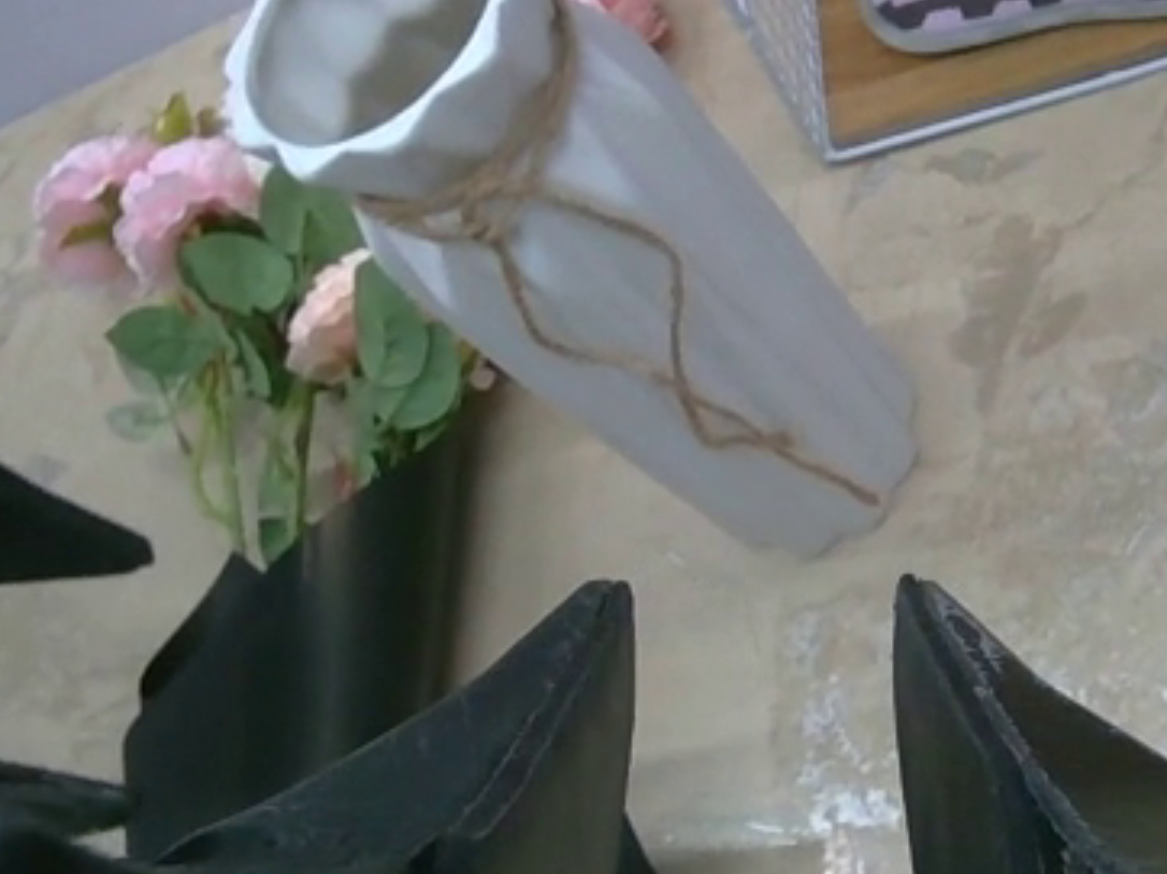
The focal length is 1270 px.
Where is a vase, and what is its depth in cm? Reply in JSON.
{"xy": [649, 295], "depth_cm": 28.0}
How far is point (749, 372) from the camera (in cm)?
31.9
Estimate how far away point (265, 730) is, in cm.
42.6
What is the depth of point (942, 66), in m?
0.465
